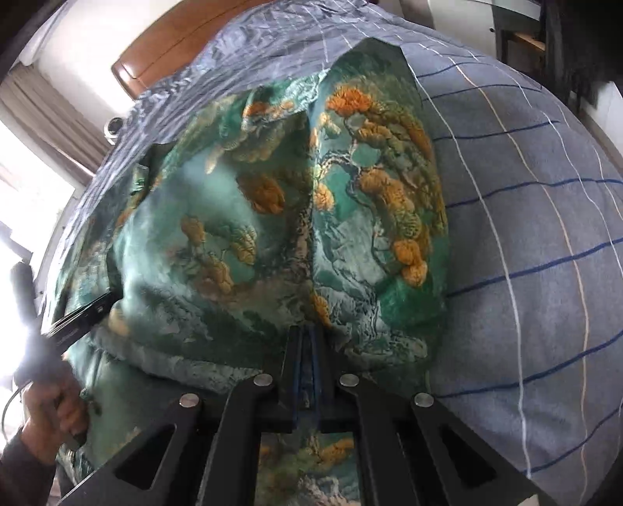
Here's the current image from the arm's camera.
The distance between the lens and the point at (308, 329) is 10.6cm.
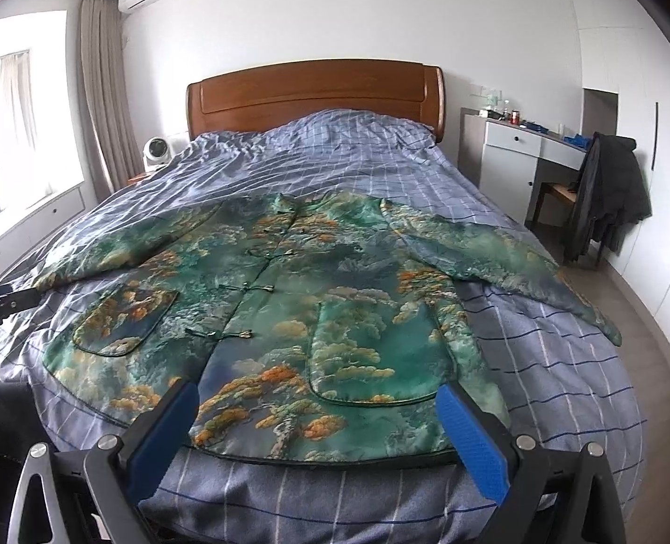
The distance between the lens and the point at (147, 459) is 5.7cm.
